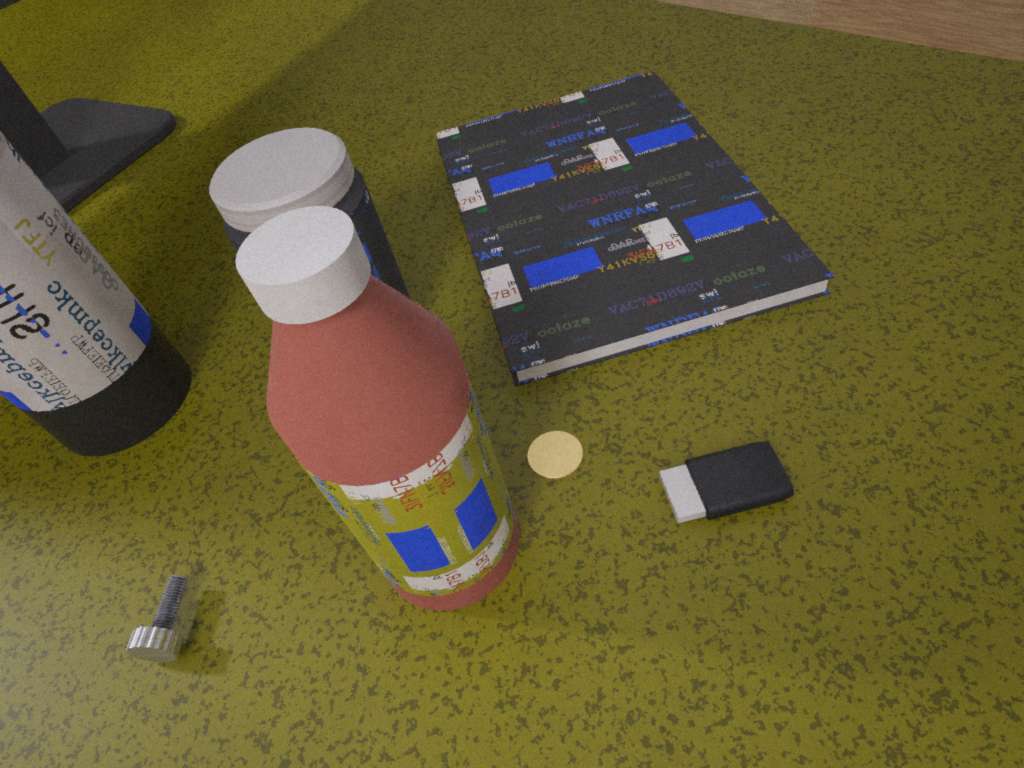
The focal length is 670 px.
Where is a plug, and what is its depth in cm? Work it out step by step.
Position in the image: (726, 482)
Opposite edges: (668, 497), (782, 468)
Apparent span = √((782 − 668)² + (497 − 468)²) = 118 px
Actual span ≈ 4.8 cm
Depth = focal length × actual span / apparent span = 670 × 4.8 / 118 = 27.3 cm
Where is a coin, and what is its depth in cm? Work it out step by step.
Position in the image: (555, 455)
Opposite edges: (527, 455), (582, 455)
Apparent span = 582 − 527 = 55 px
Actual span ≈ 2.5 cm
Depth = focal length × actual span / apparent span = 670 × 2.5 / 55 = 30.5 cm
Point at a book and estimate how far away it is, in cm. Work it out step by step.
Position in the image: (616, 228)
Opposite edges: (475, 260), (748, 179)
Apparent span = √((748 − 475)² + (260 − 179)²) = 285 px
Actual span ≈ 16.5 cm
Depth = focal length × actual span / apparent span = 670 × 16.5 / 285 = 38.8 cm
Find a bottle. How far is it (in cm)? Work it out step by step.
Position in the image: (380, 411)
Opposite edges: (301, 464), (457, 347)
Apparent span = √((457 − 301)² + (464 − 347)²) = 195 px
Actual span ≈ 5.6 cm
Depth = focal length × actual span / apparent span = 670 × 5.6 / 195 = 19.2 cm
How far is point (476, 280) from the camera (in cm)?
39.4
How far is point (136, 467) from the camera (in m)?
0.35
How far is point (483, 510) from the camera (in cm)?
23.6
